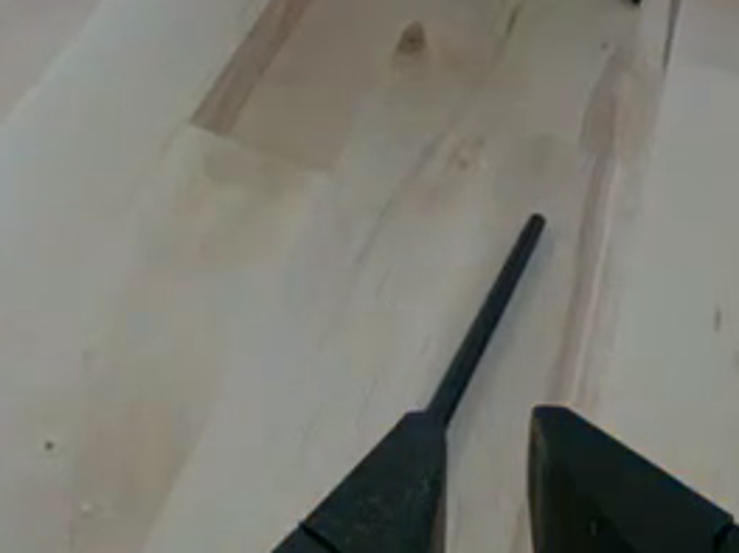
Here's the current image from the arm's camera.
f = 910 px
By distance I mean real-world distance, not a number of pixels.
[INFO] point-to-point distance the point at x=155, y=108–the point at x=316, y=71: 50 mm
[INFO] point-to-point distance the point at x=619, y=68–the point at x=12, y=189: 192 mm
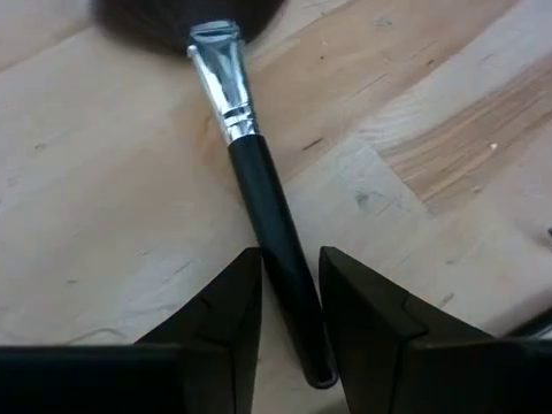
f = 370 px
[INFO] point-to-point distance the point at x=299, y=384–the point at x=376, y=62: 113 mm
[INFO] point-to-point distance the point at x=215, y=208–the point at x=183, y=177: 14 mm
